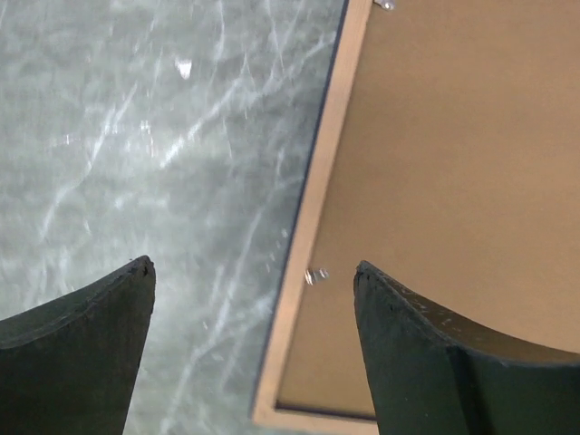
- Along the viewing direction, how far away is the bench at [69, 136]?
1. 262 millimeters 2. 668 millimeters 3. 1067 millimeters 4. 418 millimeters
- 1
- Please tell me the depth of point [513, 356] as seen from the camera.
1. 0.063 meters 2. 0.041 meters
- 1
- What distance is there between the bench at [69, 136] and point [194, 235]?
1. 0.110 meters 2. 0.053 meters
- 1
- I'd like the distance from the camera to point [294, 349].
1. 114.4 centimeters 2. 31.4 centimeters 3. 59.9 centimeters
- 2
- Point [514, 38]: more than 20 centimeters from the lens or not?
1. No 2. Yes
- 2
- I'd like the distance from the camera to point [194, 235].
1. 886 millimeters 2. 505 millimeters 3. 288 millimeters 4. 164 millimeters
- 3
